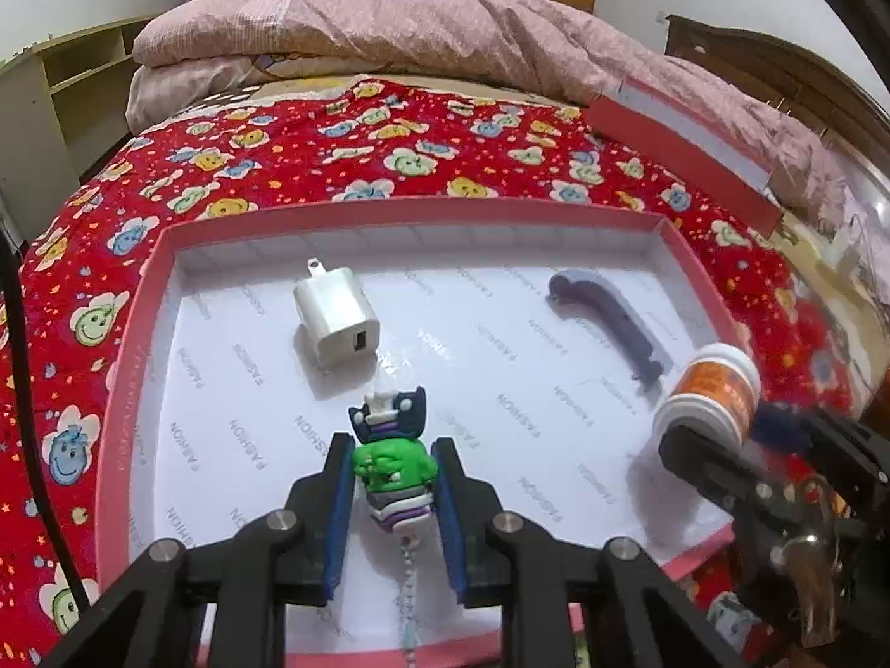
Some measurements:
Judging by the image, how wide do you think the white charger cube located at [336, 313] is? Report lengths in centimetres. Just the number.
2.6

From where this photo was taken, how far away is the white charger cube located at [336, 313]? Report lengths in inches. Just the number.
5.5

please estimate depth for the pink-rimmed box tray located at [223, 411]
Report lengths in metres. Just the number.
0.144

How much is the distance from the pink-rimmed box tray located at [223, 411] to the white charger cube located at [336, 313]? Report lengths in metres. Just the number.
0.060

